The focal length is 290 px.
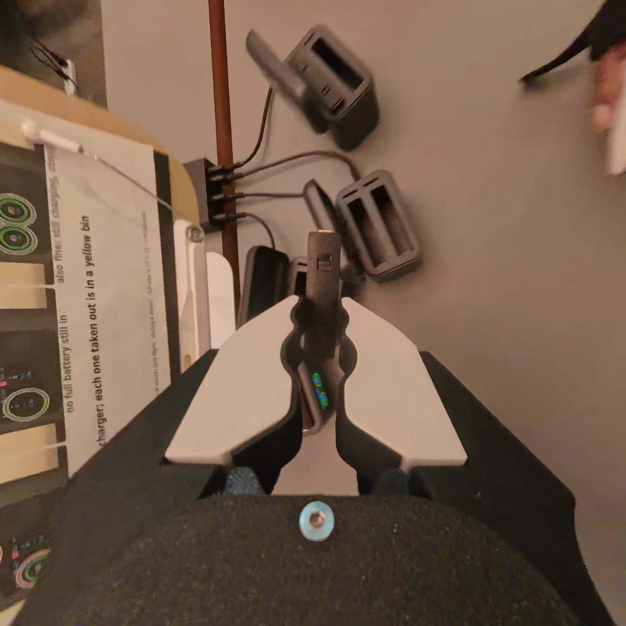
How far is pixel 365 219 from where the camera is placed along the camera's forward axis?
0.258 meters

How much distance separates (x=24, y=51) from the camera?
1505 mm

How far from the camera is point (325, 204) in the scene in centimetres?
19.5

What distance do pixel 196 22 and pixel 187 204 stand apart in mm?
270

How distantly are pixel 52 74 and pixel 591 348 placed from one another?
86.59 inches

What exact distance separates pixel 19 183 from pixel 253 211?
183mm

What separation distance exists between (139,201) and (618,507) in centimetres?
41.0

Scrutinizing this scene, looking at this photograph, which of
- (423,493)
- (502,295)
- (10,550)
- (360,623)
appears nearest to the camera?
(360,623)

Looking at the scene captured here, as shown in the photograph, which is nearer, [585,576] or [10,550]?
[585,576]

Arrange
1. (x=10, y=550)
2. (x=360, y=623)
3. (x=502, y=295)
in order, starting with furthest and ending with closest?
(x=502, y=295)
(x=10, y=550)
(x=360, y=623)

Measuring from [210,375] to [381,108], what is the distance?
0.960 feet

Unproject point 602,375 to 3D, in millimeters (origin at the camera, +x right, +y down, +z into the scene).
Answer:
(221, 48, 212)

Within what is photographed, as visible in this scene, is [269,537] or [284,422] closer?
[269,537]

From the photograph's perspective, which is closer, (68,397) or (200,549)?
(200,549)

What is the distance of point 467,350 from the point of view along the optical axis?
24.3 cm

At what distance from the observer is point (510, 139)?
23.5 centimetres

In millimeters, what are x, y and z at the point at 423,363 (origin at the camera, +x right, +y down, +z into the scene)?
(34, 16, 88)

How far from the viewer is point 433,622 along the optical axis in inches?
1.46

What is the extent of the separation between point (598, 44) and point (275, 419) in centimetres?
26.5

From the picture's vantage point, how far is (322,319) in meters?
0.132

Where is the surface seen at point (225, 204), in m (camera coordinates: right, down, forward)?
(-0.096, -0.119, 0.326)

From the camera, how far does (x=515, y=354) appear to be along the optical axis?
23.1cm

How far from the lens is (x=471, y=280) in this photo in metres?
0.243
